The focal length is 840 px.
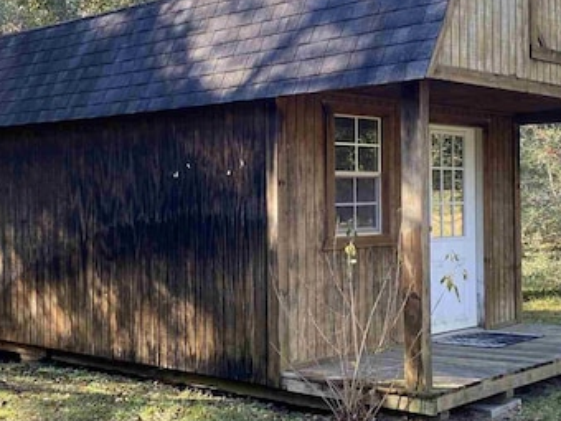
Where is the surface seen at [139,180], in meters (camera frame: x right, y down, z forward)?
(-1.22, -0.26, 7.22)

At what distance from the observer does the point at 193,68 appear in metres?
6.72

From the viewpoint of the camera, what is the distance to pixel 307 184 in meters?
6.53

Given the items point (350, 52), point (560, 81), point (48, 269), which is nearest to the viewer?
point (350, 52)

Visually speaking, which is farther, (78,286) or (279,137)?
(78,286)

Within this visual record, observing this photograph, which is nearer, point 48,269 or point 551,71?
point 551,71

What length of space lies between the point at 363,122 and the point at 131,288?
2469 mm

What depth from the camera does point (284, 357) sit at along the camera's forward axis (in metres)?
6.24

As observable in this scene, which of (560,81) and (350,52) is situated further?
(560,81)

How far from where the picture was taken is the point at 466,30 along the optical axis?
221 inches

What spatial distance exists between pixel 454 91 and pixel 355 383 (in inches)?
111

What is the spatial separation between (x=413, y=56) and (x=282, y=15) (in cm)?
147

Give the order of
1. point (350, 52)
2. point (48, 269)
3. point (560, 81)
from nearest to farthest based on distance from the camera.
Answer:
point (350, 52)
point (560, 81)
point (48, 269)

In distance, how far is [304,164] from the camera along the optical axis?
6489 millimetres

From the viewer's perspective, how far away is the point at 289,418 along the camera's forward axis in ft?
19.9

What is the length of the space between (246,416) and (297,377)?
472mm

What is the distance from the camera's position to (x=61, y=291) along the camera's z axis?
25.9 feet

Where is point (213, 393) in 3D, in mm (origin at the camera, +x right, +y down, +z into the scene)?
(-545, 1488, 6828)

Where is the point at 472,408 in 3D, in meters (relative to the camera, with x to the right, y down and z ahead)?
(1.39, 1.43, 6.14)

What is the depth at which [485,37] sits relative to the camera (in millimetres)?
5821

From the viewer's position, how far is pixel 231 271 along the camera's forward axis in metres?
6.55

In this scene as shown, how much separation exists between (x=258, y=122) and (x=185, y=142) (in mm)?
812

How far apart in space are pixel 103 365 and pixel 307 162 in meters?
2.88
